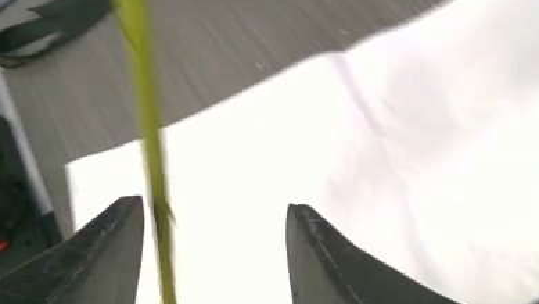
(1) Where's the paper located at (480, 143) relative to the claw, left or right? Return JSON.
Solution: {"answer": "right"}
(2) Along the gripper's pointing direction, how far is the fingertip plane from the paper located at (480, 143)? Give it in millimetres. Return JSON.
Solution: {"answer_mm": 150}
